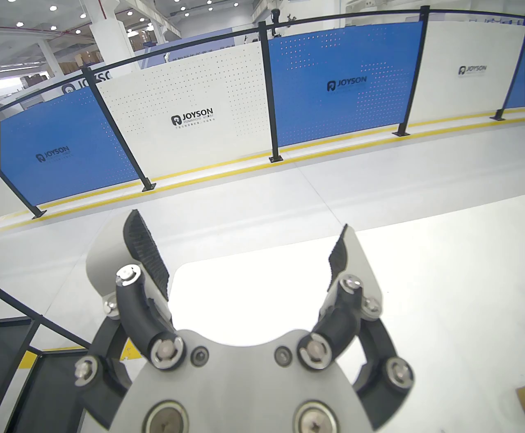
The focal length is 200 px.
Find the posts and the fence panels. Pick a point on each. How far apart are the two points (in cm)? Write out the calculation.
Posts: at (269, 103), depth ≈ 180.3 cm
Fence panels: at (341, 110), depth ≈ 190.7 cm
Gap in the image plane ≈ 72.9 cm
Depth gap = 190.7 - 180.3 = 10.4 cm
Straight-line distance = √(gap in the image plane² + depth gap²) = √(72.9² + 10.4²) = 73.6 cm
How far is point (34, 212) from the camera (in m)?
2.09
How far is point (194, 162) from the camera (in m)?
2.13
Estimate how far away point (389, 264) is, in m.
0.39
